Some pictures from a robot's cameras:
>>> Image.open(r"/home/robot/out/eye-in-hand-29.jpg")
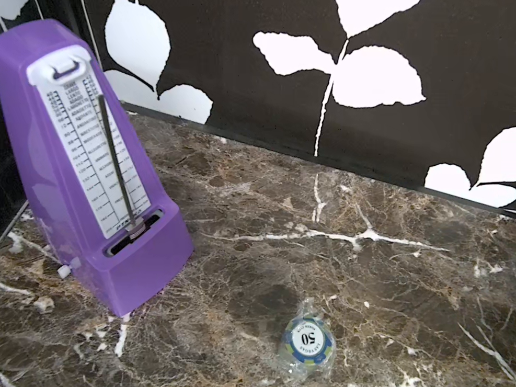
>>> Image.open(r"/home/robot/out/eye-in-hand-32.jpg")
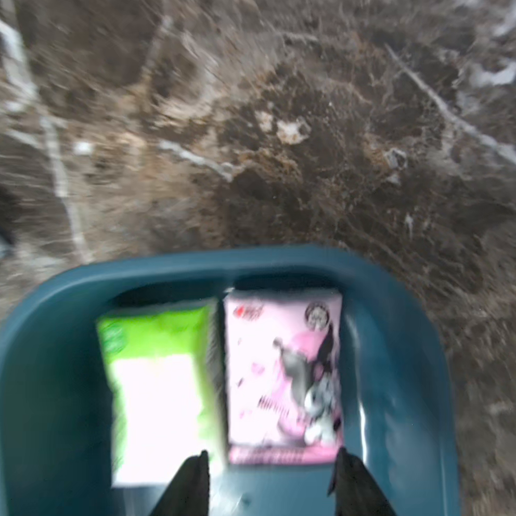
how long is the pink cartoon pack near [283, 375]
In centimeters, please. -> 7.2 cm
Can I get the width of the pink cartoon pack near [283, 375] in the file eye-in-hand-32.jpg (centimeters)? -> 5.0 cm
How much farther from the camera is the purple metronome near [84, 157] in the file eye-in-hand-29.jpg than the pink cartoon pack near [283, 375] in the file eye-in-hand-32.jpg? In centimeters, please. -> 7.0 cm
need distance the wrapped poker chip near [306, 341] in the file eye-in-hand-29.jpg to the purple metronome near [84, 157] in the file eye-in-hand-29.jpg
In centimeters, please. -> 19.8 cm
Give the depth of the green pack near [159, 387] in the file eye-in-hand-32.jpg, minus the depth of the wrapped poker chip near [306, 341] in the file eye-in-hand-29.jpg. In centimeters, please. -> -13.3 cm
